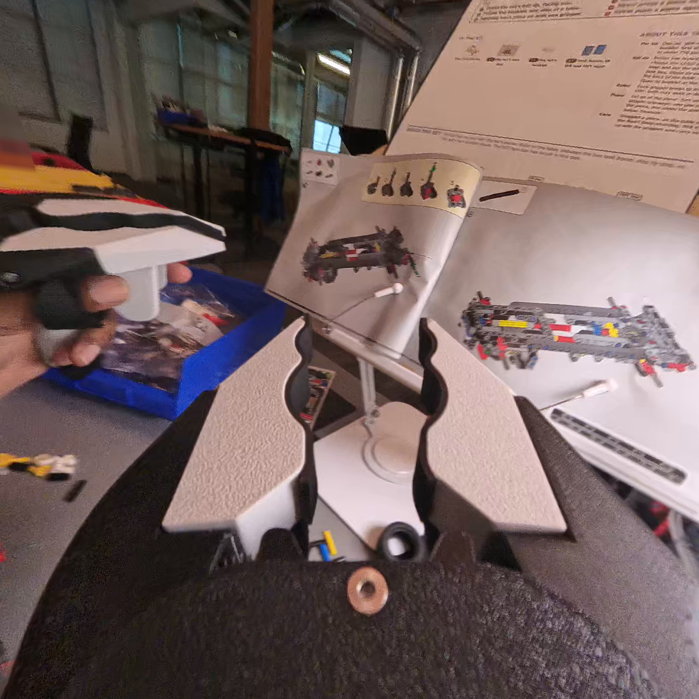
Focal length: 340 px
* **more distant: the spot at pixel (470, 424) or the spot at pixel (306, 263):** spot at pixel (306, 263)
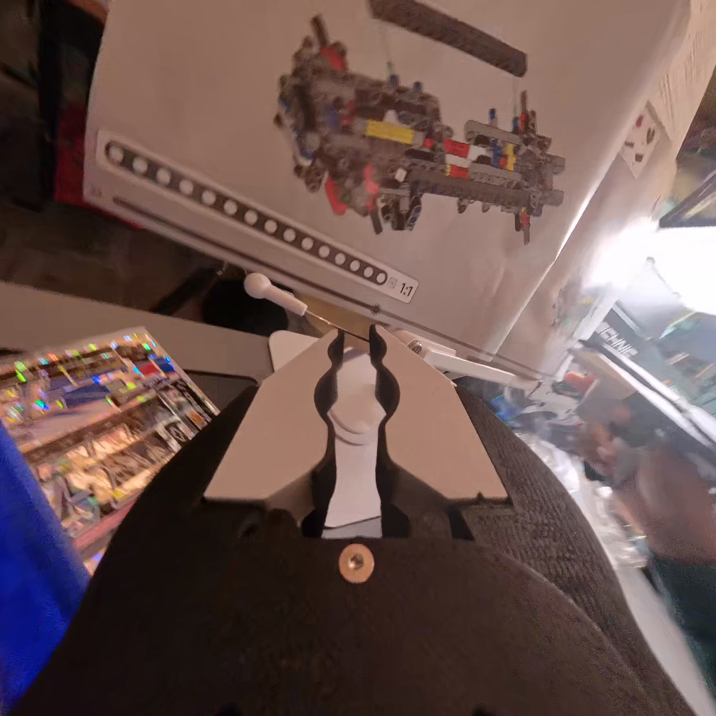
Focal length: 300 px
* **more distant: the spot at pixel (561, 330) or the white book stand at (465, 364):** spot at pixel (561, 330)
